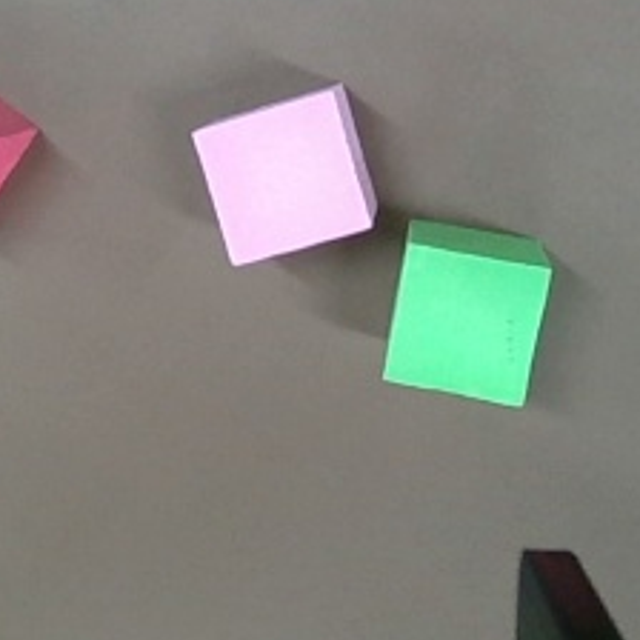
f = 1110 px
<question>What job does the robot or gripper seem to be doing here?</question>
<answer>It looks like it is getting ready to pick up or sort coloured blocks.</answer>
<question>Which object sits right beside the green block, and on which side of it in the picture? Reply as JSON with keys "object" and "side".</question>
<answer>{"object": "pale pink block", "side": "upper left"}</answer>
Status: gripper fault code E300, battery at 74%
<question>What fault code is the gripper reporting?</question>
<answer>The gripper is reporting fault code E300.</answer>
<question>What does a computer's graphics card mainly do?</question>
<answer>It mainly produces the images that are shown on the screen.</answer>
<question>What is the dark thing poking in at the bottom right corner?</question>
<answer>Probably a gripper finger</answer>
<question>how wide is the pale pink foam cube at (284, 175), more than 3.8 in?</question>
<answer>Nope</answer>
